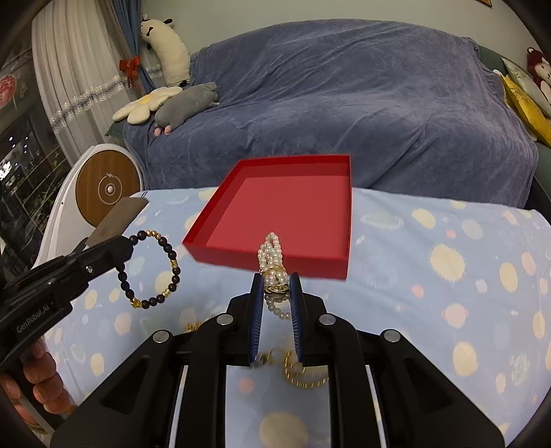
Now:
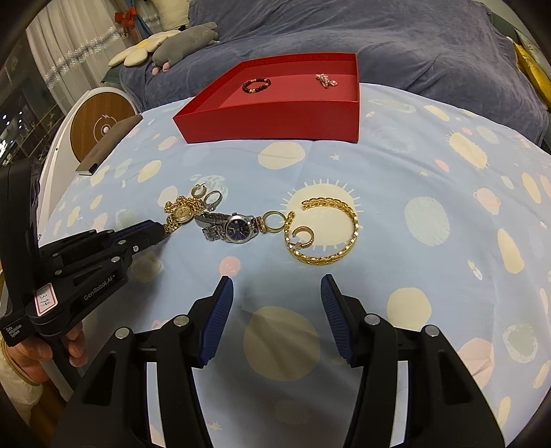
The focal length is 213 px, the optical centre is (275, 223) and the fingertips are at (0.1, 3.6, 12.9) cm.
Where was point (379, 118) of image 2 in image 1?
[368, 245]
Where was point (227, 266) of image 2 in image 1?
[244, 384]
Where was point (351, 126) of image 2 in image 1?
[341, 272]
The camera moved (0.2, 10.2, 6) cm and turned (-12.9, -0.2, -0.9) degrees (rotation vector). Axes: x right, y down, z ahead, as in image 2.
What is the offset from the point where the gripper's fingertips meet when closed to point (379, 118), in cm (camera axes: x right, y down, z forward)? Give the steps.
In image 1: (368, 245)
Lens distortion: too large to triangulate
Depth by eye ~ 22.2 cm
Right of the camera ~ 13.1 cm
Down from the camera ~ -13.3 cm
Offset = (right, down, depth) - fingertips = (13.1, -13.3, 22.2) - (0.1, 3.6, 12.9) = (13.0, -16.9, 9.3) cm
If I closed now, would that point be between the fingertips? no
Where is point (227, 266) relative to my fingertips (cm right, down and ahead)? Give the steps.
In image 1: (244, 384)
Lens distortion: too large to triangulate
Depth by eye ~ 16.2 cm
Right of the camera ~ -3.8 cm
Down from the camera ~ 3.3 cm
Offset = (right, down, depth) - fingertips = (-3.8, 3.3, 16.2) - (0.1, 3.6, 12.9) = (-3.9, -0.3, 3.3) cm
If I closed now, would that point be between the fingertips? no
